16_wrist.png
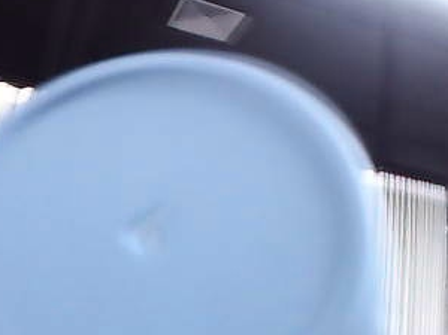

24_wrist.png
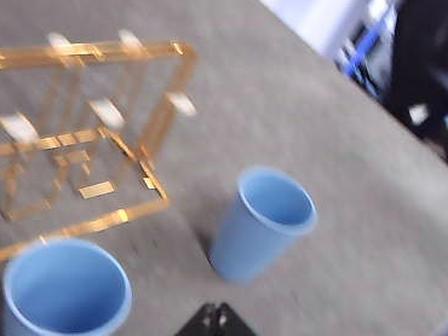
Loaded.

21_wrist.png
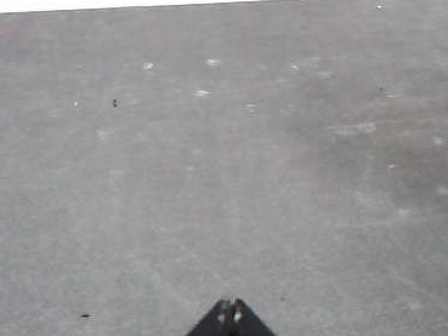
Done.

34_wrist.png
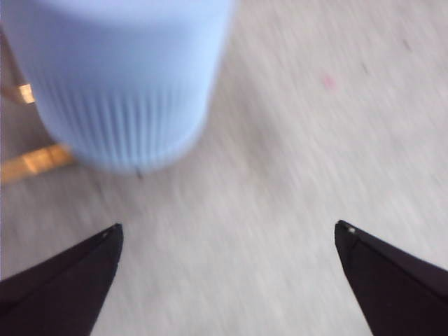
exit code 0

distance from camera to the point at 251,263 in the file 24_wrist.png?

I'd estimate 558 millimeters.

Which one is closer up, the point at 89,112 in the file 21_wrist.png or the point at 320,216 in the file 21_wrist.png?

The point at 320,216 in the file 21_wrist.png, it seems.

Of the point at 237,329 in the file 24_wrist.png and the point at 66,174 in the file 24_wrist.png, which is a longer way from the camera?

The point at 66,174 in the file 24_wrist.png lies farther out.

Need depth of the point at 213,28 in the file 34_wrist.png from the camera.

Roughly 101 millimeters.

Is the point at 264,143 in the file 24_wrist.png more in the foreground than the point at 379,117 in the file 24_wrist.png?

Yes

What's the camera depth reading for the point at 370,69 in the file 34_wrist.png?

About 271 millimeters.

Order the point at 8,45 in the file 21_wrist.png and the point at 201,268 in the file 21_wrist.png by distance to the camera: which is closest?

Closer: the point at 201,268 in the file 21_wrist.png

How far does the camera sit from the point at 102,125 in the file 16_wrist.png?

97 millimeters from the camera.

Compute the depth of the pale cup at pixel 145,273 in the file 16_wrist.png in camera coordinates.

It's roughly 86 millimeters from the lens.

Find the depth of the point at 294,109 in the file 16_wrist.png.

Estimated at 94 millimeters.

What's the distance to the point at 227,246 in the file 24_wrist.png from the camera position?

Somewhere near 558 millimeters.

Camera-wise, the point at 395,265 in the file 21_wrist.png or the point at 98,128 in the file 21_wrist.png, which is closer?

The point at 395,265 in the file 21_wrist.png.

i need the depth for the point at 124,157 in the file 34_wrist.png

It's roughly 150 millimeters from the lens.

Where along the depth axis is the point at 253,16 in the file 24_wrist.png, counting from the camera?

Its depth is about 1087 millimeters.

